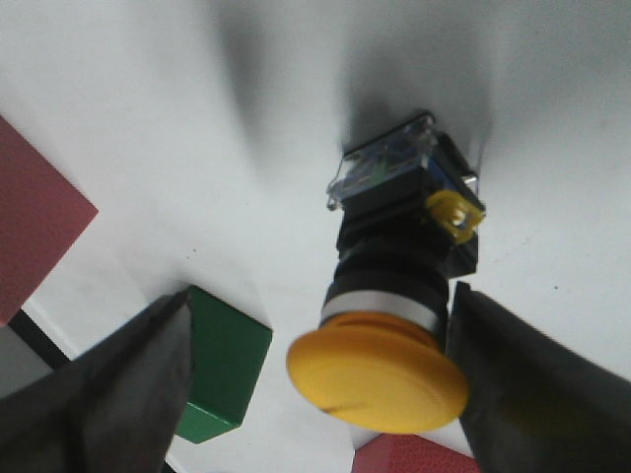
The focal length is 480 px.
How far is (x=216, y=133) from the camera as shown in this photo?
0.163 meters

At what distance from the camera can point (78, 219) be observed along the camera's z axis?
0.645 feet

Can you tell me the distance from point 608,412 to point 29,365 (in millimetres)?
349

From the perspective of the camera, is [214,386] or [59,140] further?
[214,386]

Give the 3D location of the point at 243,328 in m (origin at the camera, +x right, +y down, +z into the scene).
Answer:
(-0.035, 0.054, 0.230)

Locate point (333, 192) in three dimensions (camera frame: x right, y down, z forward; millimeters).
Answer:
(5, -6, 138)

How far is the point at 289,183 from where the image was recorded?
0.170 meters

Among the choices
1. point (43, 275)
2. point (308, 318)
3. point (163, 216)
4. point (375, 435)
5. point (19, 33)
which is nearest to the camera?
point (19, 33)

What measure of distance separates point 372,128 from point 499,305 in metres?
0.066

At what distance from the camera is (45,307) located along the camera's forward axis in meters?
0.300

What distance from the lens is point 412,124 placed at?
13.8cm

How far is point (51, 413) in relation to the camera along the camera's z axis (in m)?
0.069

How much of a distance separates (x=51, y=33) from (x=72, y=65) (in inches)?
0.43

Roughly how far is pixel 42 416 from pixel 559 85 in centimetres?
12.6

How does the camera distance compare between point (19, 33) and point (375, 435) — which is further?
point (375, 435)

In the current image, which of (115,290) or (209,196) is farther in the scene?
(115,290)

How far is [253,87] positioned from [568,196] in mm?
98

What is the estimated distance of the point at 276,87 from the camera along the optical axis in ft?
0.472

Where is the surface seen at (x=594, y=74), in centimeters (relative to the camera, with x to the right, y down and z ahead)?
(6.6, -3.3, 11.6)

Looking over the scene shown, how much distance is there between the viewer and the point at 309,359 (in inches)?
3.68

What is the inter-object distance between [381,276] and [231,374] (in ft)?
0.457

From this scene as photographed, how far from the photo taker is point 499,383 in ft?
0.297

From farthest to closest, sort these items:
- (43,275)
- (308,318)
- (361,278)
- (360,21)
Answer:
(308,318)
(43,275)
(360,21)
(361,278)
